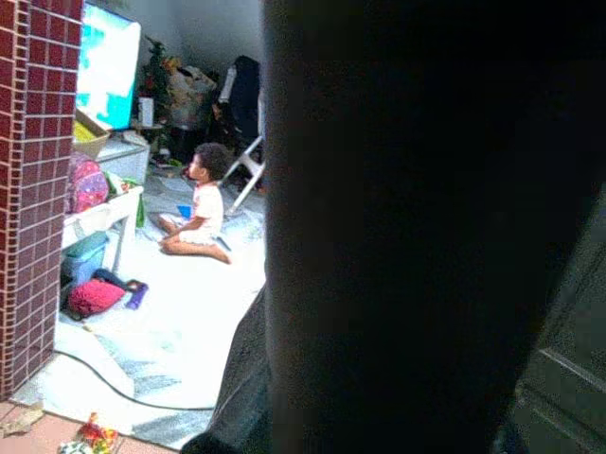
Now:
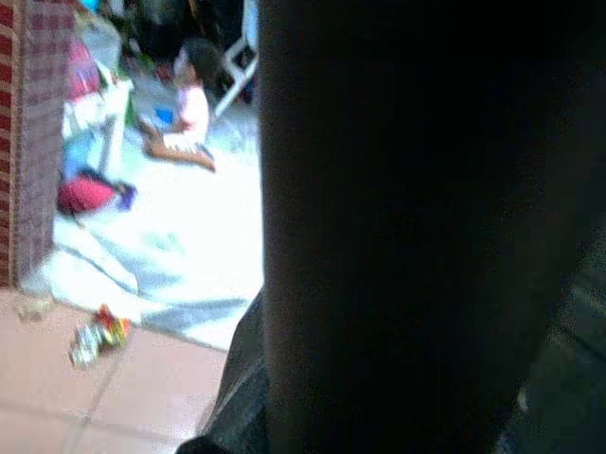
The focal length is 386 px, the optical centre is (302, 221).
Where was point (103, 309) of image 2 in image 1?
[92, 419]
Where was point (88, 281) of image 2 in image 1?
[83, 388]
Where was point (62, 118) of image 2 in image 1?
[62, 230]
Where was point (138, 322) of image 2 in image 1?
[127, 431]
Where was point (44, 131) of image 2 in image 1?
[42, 244]
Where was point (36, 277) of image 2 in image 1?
[30, 386]
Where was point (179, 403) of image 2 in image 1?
out of view
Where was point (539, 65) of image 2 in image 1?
out of view
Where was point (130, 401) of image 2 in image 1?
out of view
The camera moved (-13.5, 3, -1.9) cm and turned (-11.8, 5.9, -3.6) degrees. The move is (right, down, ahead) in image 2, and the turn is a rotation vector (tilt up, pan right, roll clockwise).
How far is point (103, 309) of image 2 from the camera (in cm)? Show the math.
Same point in image 1: (92, 419)
Lens distortion: small
With the camera's turn undone = (92, 419) rotated by (11.8, -5.9, 3.6) degrees = (47, 322)
Disparity in x = 47 - 103 = -56 px
Pixels from centre = 47 - 302 = -255 px
Depth = (focal length · move right - pixels from centre · move ahead) / disparity = (386 · (-13.5) - (-255) · (-1.9)) / (-56) = (-5211 - 484.5) / (-56) = -5695.5 / (-56) = 101.7 cm
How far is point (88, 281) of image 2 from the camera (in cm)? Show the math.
Same point in image 1: (83, 388)
Lens distortion: small
With the camera's turn undone = (83, 388) rotated by (11.8, -5.9, 3.6) degrees = (35, 293)
Disparity in x = 35 - 88 = -53 px
Pixels from centre = 35 - 302 = -267 px
Depth = (focal length · move right - pixels from centre · move ahead) / disparity = (386 · (-13.5) - (-267) · (-1.9)) / (-53) = (-5211 - 507.3) / (-53) = -5718.3 / (-53) = 107.9 cm
